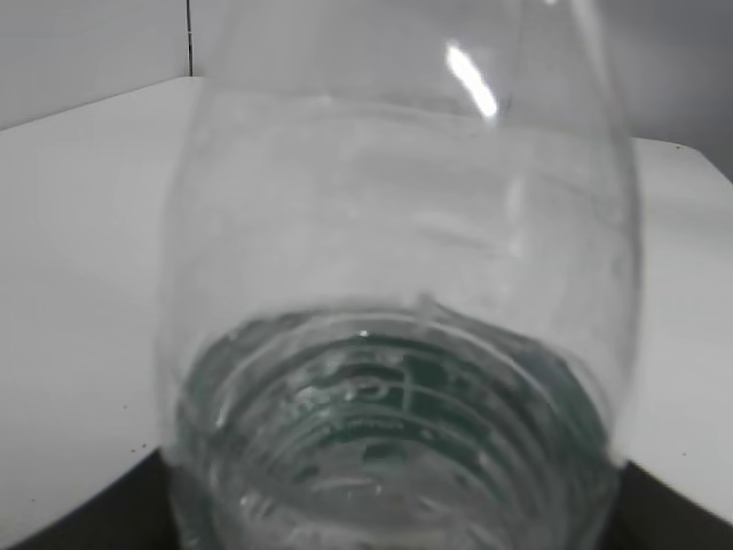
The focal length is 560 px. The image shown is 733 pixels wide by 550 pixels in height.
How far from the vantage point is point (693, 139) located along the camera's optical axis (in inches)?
21.51

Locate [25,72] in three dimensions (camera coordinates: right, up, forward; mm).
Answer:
(-269, 145, 448)

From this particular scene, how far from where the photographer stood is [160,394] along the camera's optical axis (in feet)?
0.690

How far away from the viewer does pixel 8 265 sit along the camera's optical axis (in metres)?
0.277

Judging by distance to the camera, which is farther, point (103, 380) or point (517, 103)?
point (517, 103)

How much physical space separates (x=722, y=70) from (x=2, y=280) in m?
0.579

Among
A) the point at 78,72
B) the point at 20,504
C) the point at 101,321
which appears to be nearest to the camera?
the point at 20,504

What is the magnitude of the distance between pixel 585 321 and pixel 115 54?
0.485 metres

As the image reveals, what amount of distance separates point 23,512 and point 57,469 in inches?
0.64

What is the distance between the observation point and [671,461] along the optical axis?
203 mm

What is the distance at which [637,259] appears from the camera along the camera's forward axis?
338 millimetres

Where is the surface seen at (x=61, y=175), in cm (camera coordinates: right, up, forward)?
(-20.0, 5.3, 37.2)

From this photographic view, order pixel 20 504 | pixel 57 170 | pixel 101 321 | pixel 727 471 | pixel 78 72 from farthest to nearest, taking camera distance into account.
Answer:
pixel 78 72
pixel 57 170
pixel 101 321
pixel 727 471
pixel 20 504

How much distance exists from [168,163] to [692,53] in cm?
46.4

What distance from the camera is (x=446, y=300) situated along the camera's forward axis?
28.4 centimetres

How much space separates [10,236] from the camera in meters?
0.300

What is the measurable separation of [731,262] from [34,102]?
0.520 m

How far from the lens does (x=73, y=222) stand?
319 mm

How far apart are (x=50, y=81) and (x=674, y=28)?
54.2 cm

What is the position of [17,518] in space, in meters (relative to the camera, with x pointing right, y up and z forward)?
(-0.100, -0.075, 0.162)

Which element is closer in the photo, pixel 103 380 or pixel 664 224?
pixel 103 380

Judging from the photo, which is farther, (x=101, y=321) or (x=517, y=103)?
(x=517, y=103)

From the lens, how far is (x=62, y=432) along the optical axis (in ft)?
0.627
